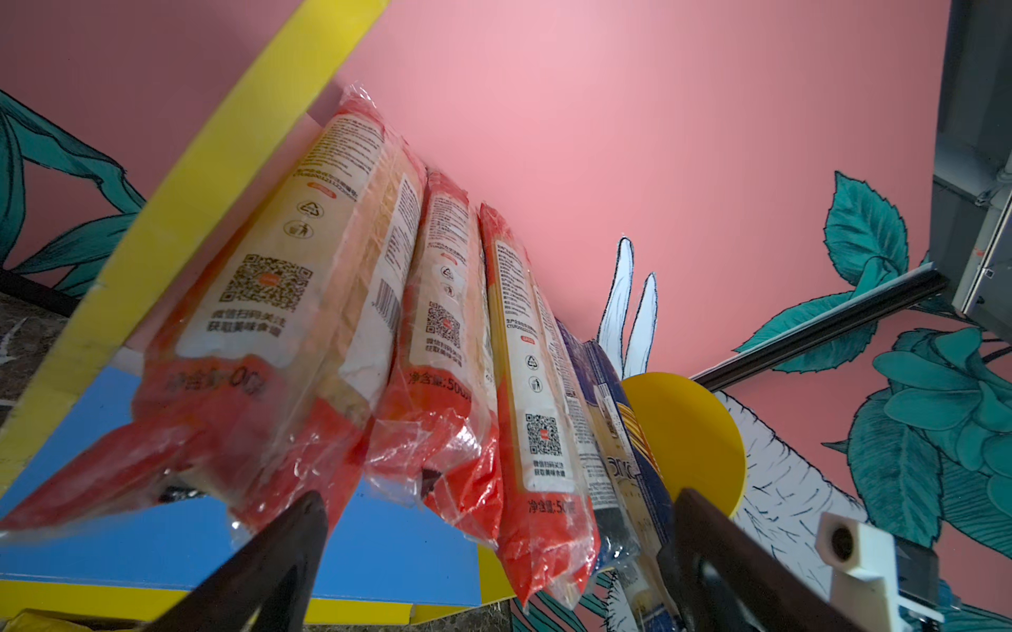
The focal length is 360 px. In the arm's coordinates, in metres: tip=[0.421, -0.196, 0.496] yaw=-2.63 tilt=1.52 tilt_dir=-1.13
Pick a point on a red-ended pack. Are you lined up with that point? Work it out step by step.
Red-ended pack: pixel (434, 440)
Spot straight below the gripper: (392, 556)
Offset right in the image ≈ 0.004 m
Offset up in the image ≈ 0.041 m
Image right, in the arm's axes = (cos(yaw), sin(yaw)) = (cos(-2.63), sin(-2.63)) = (-0.872, -0.490)
Image up, in the arm's axes = (-sin(yaw), cos(yaw)) = (0.490, -0.872)
Move = offset right * image right + offset up * image up = 0.004 * (-0.872, -0.490) + 0.041 * (0.490, -0.872) = (0.017, -0.038) m
Target = tip + move = (0.421, -0.196) + (0.017, -0.038) = (0.438, -0.234) m
Length of the move = sqrt(0.017^2 + (-0.038)^2) = 0.042 m
Lined up (within 0.02 m)? 0.042 >= 0.02, so no
